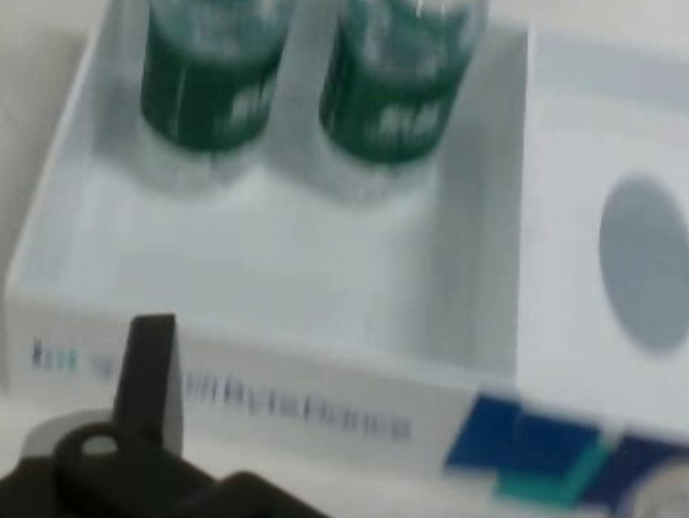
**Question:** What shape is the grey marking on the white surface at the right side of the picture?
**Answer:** An oval

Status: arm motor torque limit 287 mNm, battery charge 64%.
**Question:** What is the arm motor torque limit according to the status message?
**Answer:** The arm motor torque limit is 287 mNm.

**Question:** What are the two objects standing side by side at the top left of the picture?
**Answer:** Bottles with green labels

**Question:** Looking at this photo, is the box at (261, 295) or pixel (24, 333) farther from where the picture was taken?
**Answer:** box at (261, 295)

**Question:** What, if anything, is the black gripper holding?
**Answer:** Nothing

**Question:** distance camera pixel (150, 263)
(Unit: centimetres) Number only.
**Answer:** 55.2

